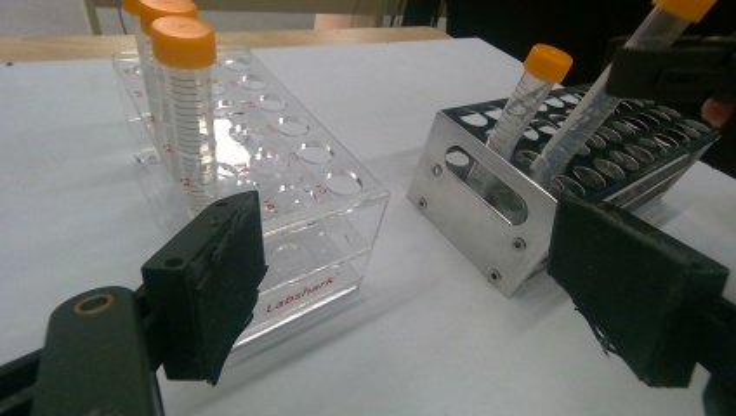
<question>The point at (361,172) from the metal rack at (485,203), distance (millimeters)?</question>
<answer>88 mm</answer>
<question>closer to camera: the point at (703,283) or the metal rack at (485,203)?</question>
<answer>the point at (703,283)</answer>
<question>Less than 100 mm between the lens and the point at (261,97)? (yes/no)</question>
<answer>no</answer>
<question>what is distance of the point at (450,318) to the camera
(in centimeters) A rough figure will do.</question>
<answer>21 cm</answer>
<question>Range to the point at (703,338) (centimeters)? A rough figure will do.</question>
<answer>6 cm</answer>
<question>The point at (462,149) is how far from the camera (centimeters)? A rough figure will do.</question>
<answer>23 cm</answer>
